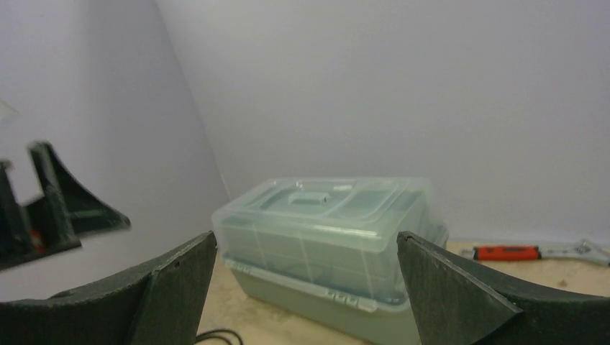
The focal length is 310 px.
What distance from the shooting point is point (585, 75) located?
0.486 meters

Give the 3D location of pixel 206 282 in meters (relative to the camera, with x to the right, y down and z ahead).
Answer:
(-0.045, 0.045, 0.133)

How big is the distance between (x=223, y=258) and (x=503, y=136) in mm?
605

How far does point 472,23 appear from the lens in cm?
53.0

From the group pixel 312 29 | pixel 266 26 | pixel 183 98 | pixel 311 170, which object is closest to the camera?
pixel 312 29

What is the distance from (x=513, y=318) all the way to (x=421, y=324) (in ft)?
0.190

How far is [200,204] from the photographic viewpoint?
950mm

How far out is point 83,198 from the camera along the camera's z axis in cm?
31.5

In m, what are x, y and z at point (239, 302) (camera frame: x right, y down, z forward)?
(-0.159, 0.280, 0.688)

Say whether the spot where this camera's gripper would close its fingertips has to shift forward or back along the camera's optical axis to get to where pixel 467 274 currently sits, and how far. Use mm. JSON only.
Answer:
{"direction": "back", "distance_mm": 60}

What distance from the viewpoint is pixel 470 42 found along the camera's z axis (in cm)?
54.3

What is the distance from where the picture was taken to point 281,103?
79.1 cm

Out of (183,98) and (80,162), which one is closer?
(80,162)

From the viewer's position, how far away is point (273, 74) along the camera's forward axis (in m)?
0.768

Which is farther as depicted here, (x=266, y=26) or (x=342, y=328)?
(x=266, y=26)

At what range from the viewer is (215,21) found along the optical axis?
2.585 ft

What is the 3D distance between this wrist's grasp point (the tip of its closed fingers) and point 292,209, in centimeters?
40.1

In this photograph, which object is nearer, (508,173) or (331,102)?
(508,173)

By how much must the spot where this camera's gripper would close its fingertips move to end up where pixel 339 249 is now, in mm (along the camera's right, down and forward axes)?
(43, 76, 292)

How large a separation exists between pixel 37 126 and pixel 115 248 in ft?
1.013

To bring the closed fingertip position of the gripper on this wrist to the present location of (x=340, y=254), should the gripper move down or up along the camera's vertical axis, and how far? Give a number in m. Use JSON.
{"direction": "down", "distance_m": 0.083}

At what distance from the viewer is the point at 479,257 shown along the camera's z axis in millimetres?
603

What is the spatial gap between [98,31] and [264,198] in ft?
1.906

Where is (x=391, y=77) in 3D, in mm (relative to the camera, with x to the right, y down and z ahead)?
(164, -201, 633)

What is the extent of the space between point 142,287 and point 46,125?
30.49 inches

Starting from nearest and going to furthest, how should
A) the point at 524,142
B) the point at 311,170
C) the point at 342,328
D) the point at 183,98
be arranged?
the point at 342,328 < the point at 524,142 < the point at 311,170 < the point at 183,98

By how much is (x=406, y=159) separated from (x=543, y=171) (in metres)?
0.251
